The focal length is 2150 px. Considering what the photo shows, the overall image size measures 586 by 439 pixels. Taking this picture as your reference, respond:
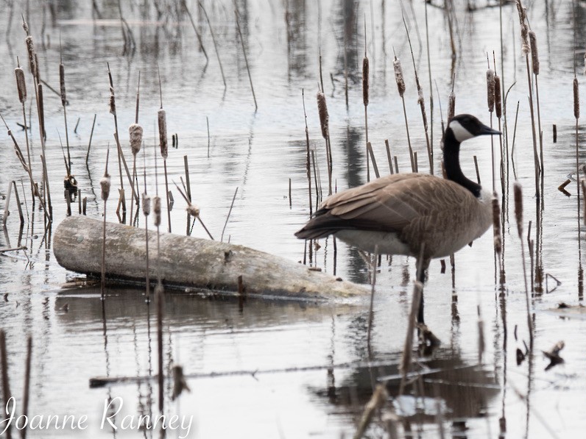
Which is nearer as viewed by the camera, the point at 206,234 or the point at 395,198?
the point at 395,198

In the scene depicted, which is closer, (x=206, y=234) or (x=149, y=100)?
(x=206, y=234)

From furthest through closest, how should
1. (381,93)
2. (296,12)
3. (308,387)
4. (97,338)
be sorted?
(296,12), (381,93), (97,338), (308,387)

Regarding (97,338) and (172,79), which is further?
(172,79)

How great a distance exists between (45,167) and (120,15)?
24007 millimetres

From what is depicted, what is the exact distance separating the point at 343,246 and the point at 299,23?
23772mm

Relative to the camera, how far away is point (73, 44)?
37.3m

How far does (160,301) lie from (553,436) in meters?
2.00

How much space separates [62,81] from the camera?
16551mm

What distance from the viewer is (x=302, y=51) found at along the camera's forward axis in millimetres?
34043

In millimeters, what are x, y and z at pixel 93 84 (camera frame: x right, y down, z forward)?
(-2819, -1911, 30423)

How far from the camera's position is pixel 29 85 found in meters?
31.4

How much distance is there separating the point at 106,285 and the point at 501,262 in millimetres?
3330

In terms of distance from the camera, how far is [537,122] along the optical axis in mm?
24046

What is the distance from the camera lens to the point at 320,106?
13705mm

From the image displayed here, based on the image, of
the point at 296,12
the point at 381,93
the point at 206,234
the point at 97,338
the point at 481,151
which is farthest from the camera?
the point at 296,12

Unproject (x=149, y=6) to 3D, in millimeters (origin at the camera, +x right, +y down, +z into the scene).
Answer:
(-2870, -4258, 43012)

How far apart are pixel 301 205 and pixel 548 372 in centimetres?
804

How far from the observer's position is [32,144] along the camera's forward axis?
21009mm

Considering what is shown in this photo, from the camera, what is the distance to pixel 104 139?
978 inches

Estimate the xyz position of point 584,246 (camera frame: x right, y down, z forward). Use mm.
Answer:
(1971, 184, 14531)

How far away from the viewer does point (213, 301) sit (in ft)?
42.9

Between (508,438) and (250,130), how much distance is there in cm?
1673
